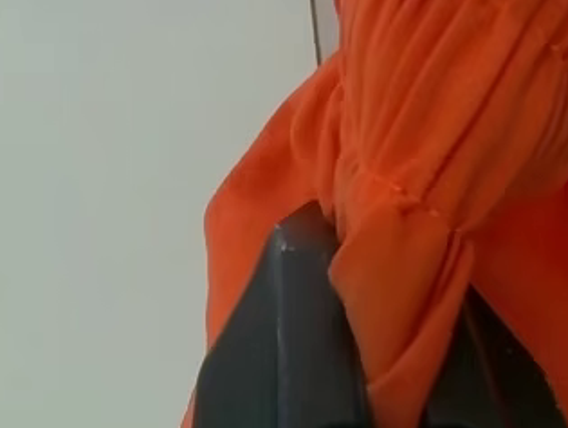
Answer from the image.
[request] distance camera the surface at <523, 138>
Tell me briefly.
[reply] From the viewpoint of this photo, the surface at <523, 138> is 63 mm away.
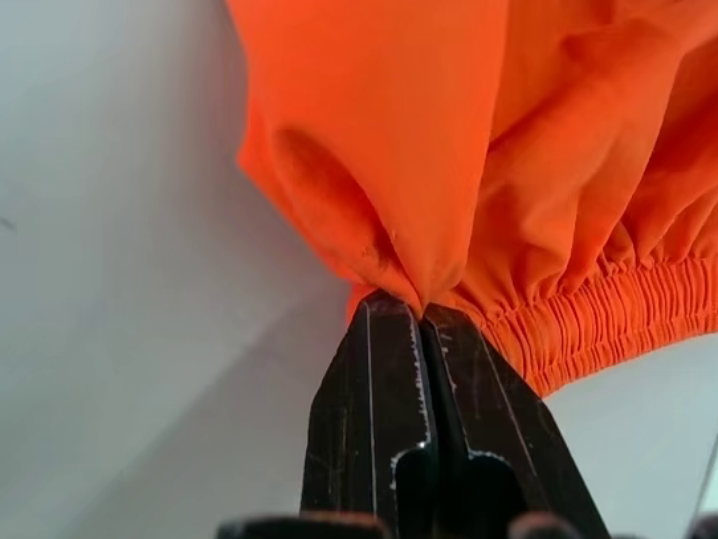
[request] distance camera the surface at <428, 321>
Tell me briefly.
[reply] From the viewpoint of this photo, the surface at <428, 321> is 77 mm away.
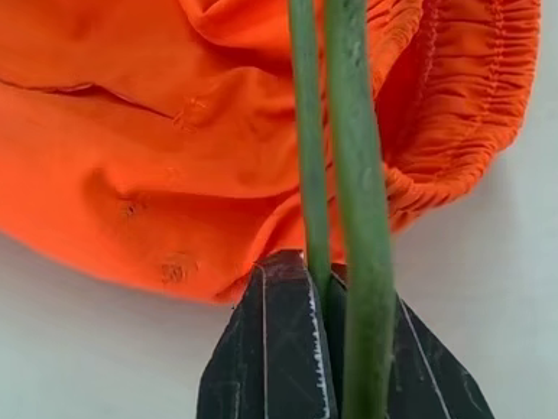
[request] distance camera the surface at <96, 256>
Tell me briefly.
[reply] From the viewpoint of this photo, the surface at <96, 256> is 119 mm away.
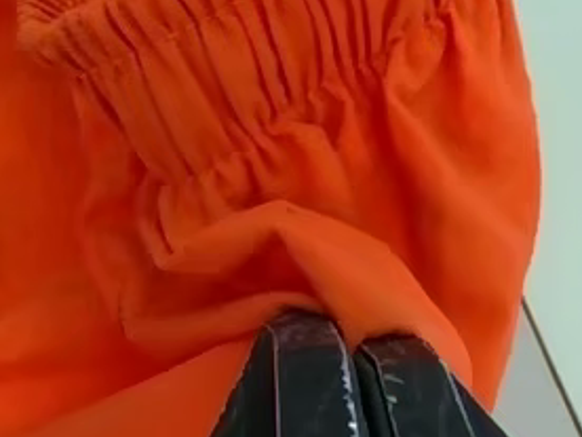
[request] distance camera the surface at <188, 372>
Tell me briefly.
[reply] From the viewpoint of this photo, the surface at <188, 372> is 113 mm away.
